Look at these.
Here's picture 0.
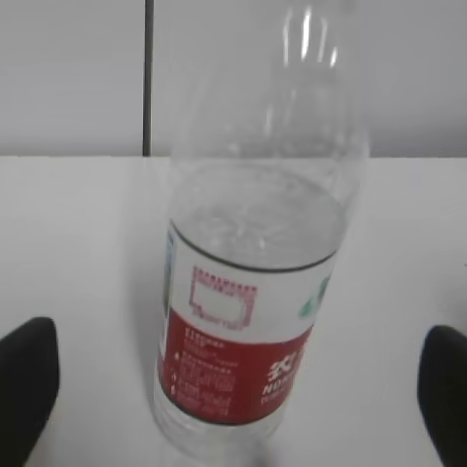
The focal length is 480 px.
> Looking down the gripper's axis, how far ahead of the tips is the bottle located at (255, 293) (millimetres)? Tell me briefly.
31 mm.
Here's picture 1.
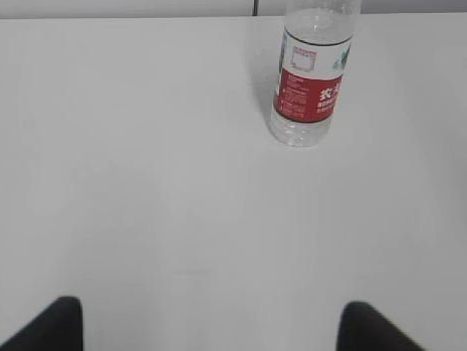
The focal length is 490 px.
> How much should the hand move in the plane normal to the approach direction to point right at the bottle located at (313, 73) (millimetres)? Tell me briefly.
91 mm right and 16 mm up, roughly.
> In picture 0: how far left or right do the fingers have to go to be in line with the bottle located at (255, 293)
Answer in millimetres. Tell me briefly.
3 mm right, more or less.
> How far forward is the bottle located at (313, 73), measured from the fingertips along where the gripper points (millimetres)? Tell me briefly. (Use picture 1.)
That'd be 352 mm.
